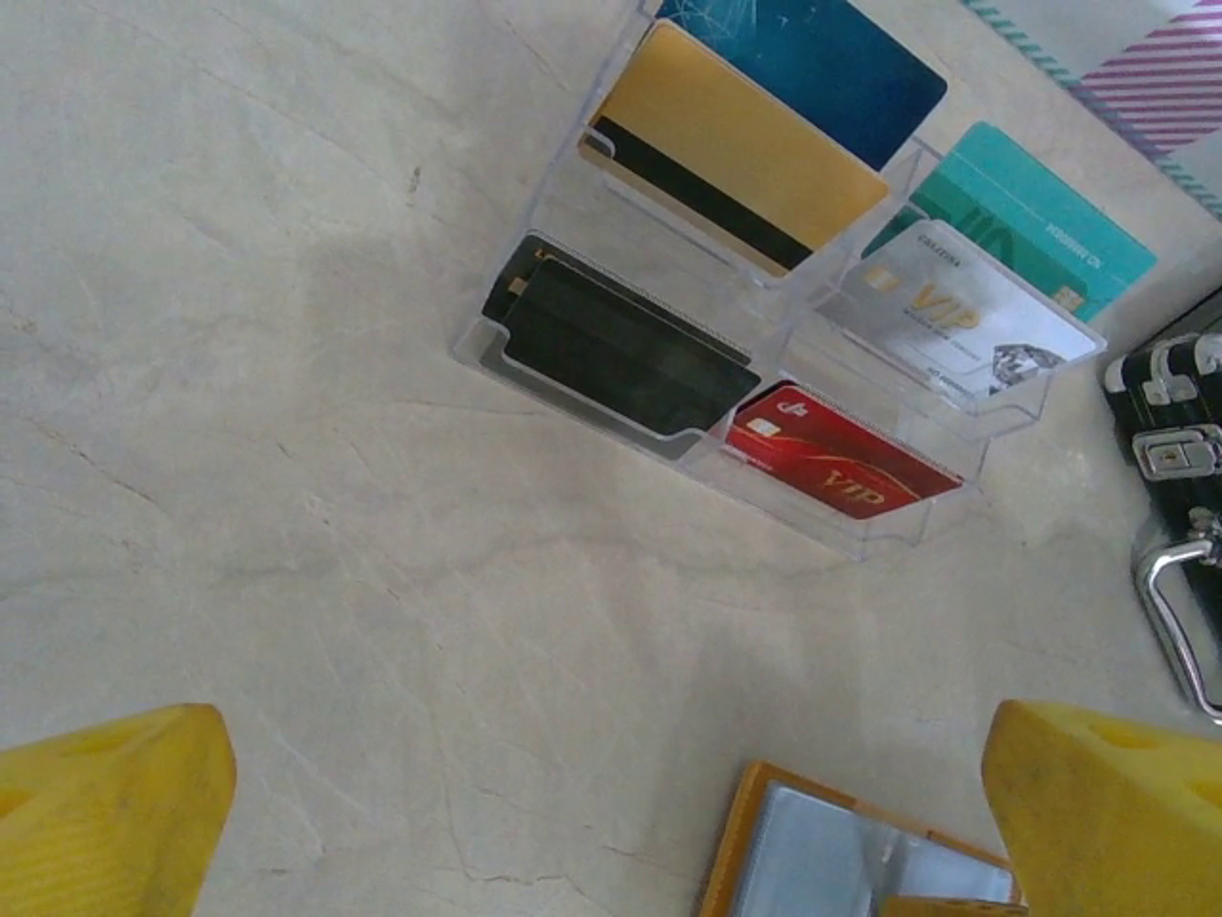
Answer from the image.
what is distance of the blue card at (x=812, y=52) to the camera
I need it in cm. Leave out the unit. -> 21.2
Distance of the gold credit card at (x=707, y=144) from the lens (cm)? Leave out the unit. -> 22.7
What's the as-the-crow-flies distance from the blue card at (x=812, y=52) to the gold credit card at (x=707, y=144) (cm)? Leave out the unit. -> 3.8
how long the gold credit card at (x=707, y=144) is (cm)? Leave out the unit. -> 8.3
